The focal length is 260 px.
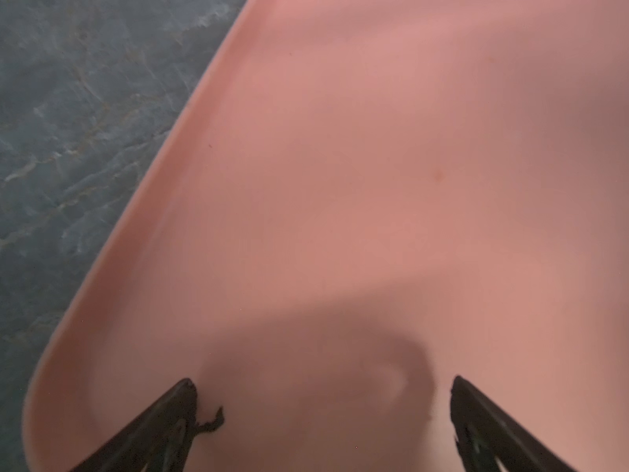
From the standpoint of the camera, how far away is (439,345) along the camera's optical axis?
0.349 feet

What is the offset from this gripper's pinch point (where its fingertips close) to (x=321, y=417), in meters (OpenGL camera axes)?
(0.000, -0.013, -0.007)

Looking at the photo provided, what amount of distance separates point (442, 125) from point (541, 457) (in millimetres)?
115

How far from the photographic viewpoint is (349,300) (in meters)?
0.108

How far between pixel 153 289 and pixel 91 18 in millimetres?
123

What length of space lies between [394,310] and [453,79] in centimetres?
10.7

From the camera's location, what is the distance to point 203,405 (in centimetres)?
9.9

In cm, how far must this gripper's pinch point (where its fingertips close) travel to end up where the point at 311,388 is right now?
1.0

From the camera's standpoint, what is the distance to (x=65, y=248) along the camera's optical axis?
0.360 ft

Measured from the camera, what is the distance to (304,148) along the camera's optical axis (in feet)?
0.386

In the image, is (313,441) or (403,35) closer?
(313,441)

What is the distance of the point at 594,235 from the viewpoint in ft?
0.379

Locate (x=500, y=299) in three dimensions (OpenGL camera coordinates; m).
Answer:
(0.080, -0.026, -0.110)

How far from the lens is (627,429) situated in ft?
0.339

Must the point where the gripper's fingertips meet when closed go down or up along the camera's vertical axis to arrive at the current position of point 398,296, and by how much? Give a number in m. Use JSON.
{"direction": "up", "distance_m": 0.028}

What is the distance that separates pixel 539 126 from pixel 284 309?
0.144m

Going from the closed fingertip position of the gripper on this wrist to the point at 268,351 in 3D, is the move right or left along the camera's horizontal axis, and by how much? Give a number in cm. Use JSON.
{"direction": "left", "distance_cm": 2.1}

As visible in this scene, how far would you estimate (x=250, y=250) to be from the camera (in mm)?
110

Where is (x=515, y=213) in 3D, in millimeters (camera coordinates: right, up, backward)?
(91, 10, -116)

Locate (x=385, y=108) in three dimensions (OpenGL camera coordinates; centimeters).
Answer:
(3.3, 5.5, -12.2)

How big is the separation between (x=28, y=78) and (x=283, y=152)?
4.56 inches

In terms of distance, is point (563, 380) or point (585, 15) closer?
point (563, 380)

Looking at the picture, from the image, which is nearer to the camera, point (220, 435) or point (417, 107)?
point (220, 435)

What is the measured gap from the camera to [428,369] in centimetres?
10.5

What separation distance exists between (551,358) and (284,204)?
0.128m
